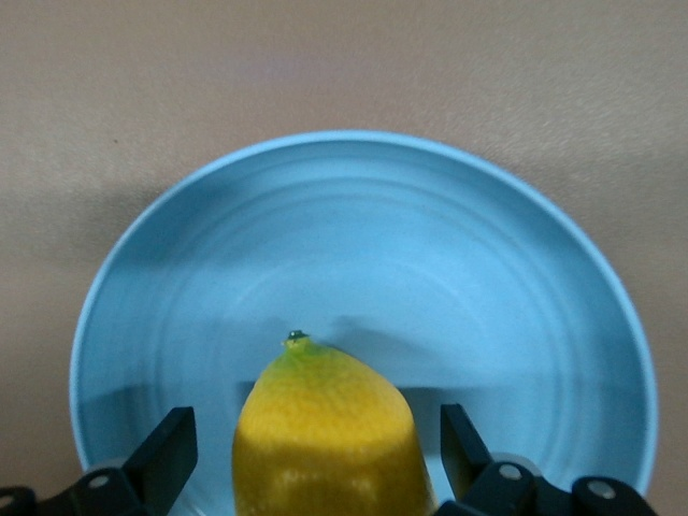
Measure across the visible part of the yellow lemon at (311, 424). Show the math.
Actual size: about 5.4 cm
Edges: (238, 424), (414, 424)
Size in the image = 414 - 238 = 176 px
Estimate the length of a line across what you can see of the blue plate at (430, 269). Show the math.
Actual size: about 18.1 cm
Edges: (75, 334), (632, 305)
Size in the image = sqrt((632 - 75)^2 + (334 - 305)^2) = 558 px
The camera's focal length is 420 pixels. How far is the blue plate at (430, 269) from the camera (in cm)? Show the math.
Distance from the camera = focal length * actual size / size in the image = 420 * 18.1 / 558 = 13.6 cm
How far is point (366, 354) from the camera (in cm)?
15.8
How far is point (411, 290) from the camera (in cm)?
15.2
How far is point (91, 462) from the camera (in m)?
0.15
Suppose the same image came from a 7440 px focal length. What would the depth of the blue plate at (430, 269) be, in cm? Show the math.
Distance from the camera = focal length * actual size / size in the image = 7440 * 18.1 / 558 = 241.3 cm
